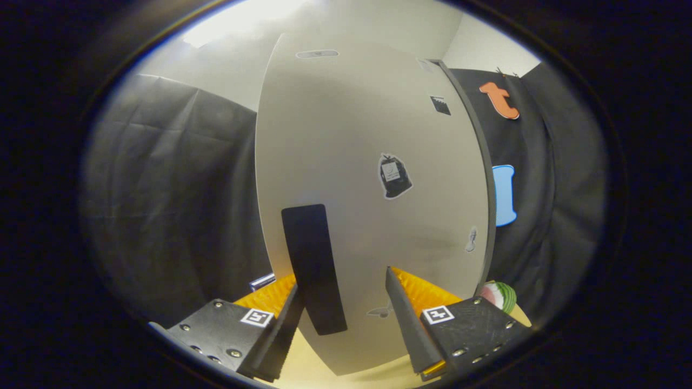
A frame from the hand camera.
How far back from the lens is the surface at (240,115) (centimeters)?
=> roughly 72.0 cm
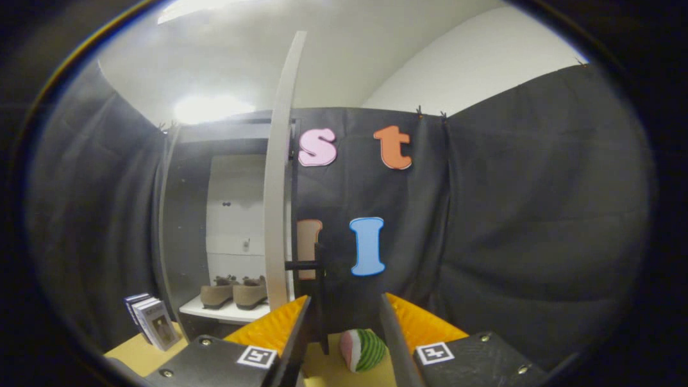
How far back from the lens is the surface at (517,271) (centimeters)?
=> roughly 49.3 cm
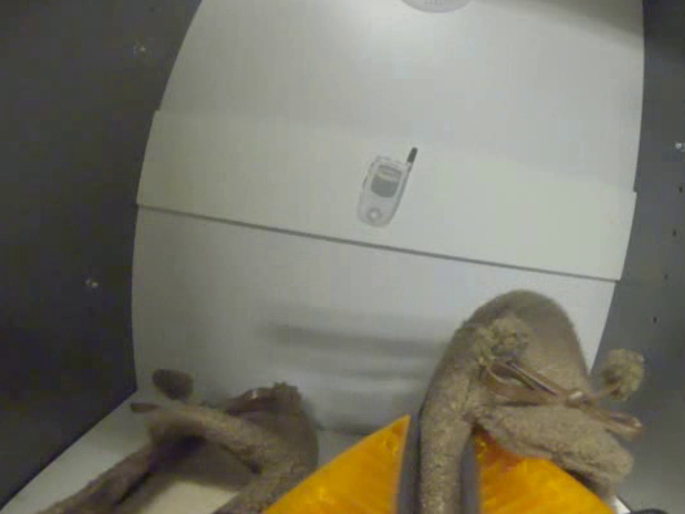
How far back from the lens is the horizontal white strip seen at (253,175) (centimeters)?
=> roughly 25.9 cm
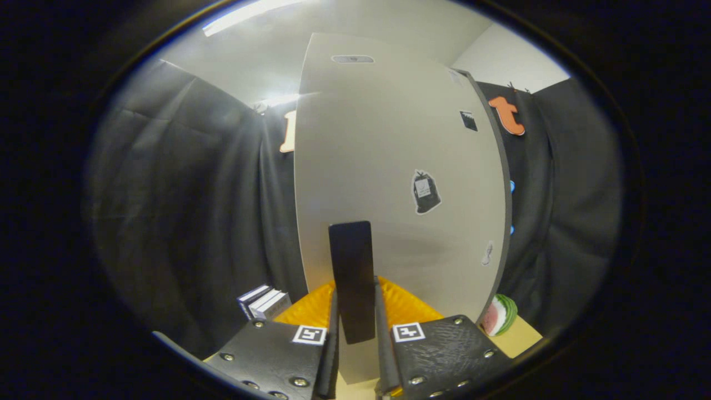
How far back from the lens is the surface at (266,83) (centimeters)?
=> roughly 89.9 cm
